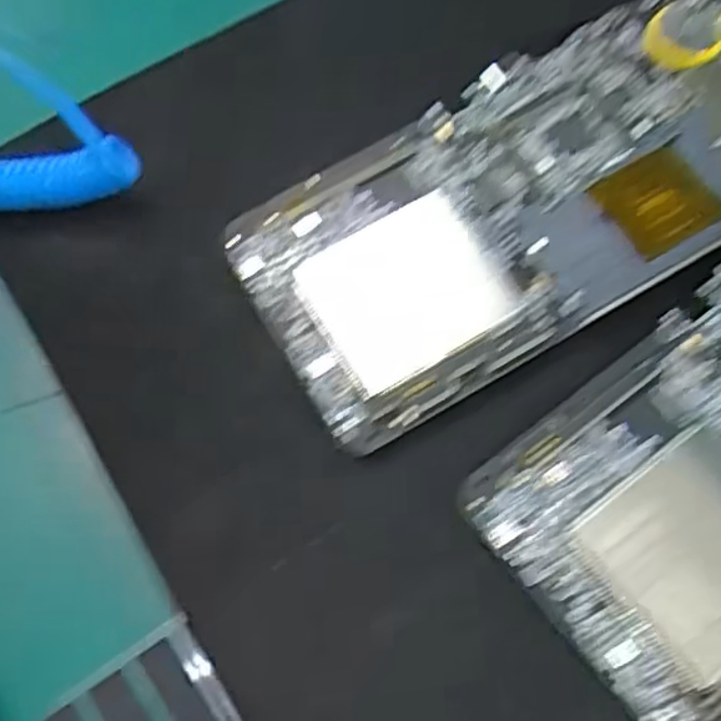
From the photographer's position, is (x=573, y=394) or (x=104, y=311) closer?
(x=573, y=394)

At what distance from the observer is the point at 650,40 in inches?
8.57

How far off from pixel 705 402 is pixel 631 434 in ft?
0.059

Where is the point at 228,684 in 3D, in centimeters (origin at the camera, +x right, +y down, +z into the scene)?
(-2.9, 7.1, 17.7)

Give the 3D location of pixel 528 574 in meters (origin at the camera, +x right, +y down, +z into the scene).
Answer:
(0.035, 0.045, 0.170)

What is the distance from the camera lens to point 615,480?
6.85 inches

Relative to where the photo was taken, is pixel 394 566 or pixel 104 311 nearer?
pixel 394 566

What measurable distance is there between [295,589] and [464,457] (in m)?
0.048

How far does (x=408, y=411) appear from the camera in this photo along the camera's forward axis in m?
0.187

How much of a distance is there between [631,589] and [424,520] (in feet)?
0.149

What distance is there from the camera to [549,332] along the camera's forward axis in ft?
0.631

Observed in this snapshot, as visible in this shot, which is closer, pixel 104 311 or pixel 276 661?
pixel 276 661

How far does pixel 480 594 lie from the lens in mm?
171

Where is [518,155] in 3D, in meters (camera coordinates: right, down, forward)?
(0.040, -0.051, 0.210)

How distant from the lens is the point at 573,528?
171mm

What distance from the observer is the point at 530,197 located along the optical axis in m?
0.205

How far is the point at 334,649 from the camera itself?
175 millimetres

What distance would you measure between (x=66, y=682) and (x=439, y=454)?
0.098 meters

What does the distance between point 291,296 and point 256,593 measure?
7.1cm

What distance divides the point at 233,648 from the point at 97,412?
0.224 feet

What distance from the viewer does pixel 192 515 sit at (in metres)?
0.190
